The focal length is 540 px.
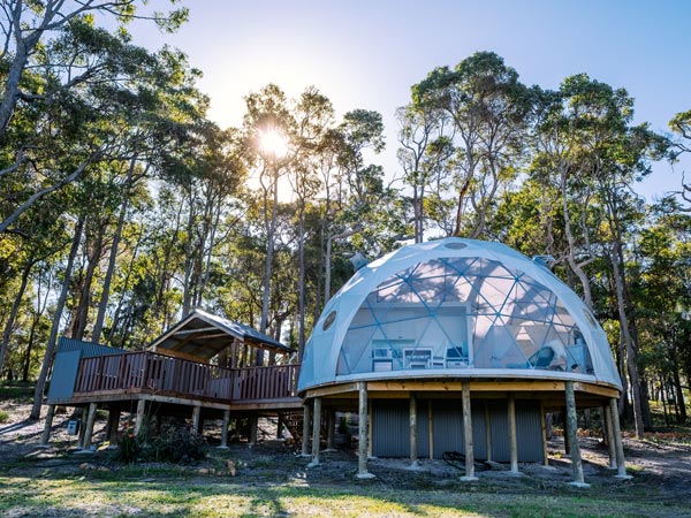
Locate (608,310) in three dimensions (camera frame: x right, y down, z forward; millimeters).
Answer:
(15229, 2966, 31031)

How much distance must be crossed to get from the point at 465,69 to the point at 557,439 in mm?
16406

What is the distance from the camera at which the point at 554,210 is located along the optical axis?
2711cm

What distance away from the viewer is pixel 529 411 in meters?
14.5

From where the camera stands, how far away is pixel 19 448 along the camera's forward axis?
15.2 meters

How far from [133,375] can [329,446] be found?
5890 mm

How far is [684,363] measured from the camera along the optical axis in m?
32.0

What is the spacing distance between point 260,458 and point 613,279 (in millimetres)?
23778

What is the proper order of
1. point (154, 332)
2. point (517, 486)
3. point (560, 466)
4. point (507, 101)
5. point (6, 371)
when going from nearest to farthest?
point (517, 486) → point (560, 466) → point (507, 101) → point (154, 332) → point (6, 371)

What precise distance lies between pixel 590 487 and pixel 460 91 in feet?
63.7

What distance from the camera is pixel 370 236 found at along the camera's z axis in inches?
1141

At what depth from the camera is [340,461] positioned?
1357 cm

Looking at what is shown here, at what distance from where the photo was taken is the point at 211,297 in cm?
3056

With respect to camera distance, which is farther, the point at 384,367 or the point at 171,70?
the point at 171,70

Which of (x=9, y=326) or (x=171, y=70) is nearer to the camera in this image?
(x=171, y=70)

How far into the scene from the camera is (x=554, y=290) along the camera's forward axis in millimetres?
13023

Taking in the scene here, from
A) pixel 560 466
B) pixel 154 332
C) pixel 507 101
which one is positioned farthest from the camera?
pixel 154 332

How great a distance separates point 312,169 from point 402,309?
687 inches

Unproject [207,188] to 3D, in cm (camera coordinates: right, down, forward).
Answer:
(-733, -377, 2856)

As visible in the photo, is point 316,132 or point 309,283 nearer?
point 316,132

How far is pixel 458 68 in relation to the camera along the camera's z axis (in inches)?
988

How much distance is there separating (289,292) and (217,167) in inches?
429

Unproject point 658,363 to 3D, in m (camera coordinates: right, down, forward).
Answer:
(14.30, 4.77, 24.53)
